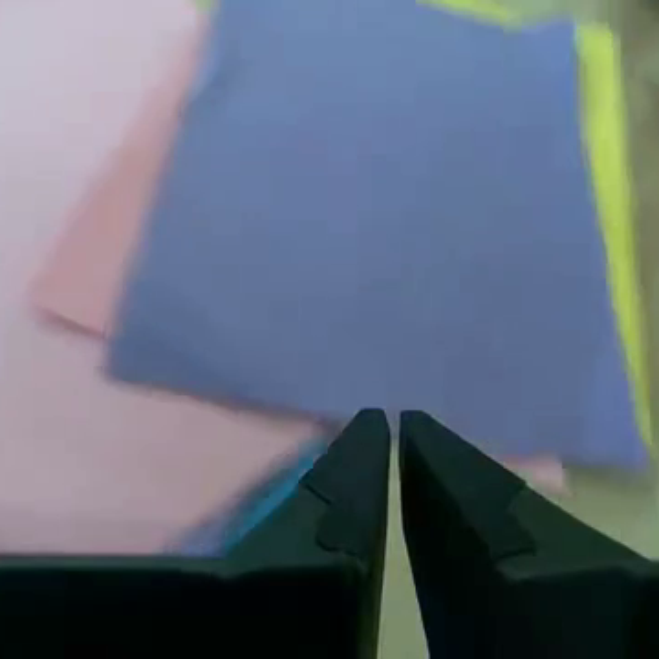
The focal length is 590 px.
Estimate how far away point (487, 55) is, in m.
0.389
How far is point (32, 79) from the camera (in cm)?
28.9
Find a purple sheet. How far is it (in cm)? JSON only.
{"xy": [370, 271], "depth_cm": 28.6}
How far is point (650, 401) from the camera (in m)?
0.291
